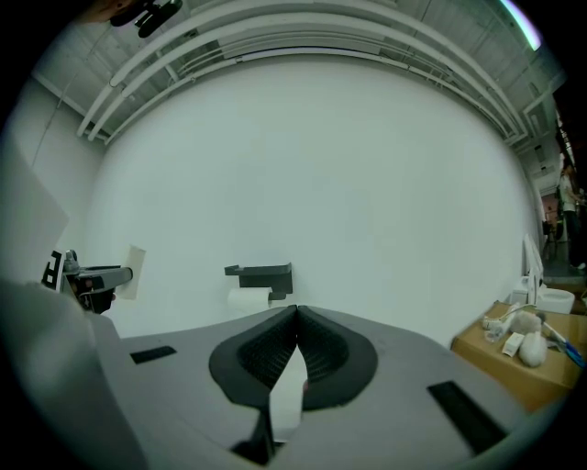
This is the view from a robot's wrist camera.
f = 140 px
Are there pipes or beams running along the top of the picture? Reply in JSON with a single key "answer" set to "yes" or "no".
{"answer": "yes"}

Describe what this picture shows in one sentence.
A wide fisheye view over a gripper's dark ribbed fingers looks towards a plain white wall with a roll mounted on it, with another robotic device on the left and a brown surface holding assorted items on the right.

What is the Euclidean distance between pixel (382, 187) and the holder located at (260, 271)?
Approx. 49.9cm

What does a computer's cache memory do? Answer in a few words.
Stores frequently used data for quick access

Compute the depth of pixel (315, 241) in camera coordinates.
Approx. 42.7cm

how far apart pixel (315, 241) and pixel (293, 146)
Approx. 37.5cm

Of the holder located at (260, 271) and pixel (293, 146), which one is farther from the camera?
Pixel (293, 146)

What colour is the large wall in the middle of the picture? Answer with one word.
White

